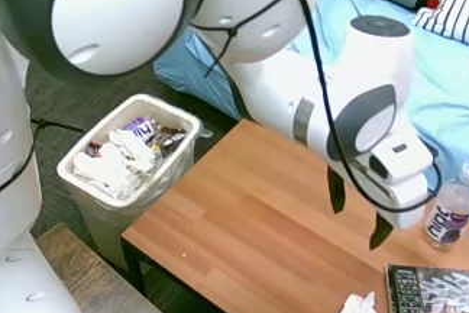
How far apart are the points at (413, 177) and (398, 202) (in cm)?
3.5
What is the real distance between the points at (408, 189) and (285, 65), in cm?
21.7
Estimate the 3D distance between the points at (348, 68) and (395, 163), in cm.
14.5
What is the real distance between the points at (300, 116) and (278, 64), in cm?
7.2
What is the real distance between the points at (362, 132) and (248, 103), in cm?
13.8
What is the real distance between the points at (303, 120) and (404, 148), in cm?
15.8
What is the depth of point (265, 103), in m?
0.648
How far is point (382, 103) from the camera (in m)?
0.604
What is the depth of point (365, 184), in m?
0.759
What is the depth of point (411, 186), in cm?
68.8
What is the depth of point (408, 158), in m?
0.680
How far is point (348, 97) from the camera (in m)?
0.591
